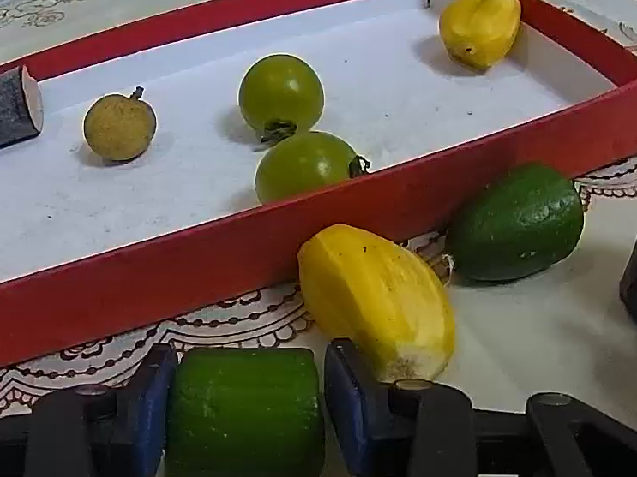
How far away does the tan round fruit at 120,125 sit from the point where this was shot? About 26.2 centimetres from the camera.
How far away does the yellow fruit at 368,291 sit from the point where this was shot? About 16.1 centimetres from the camera.
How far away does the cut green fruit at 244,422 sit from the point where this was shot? About 12.7 centimetres from the camera.
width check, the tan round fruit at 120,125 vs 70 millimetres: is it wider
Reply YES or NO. NO
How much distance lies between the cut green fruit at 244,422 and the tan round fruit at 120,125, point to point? Roughly 16.5 centimetres in a straight line.
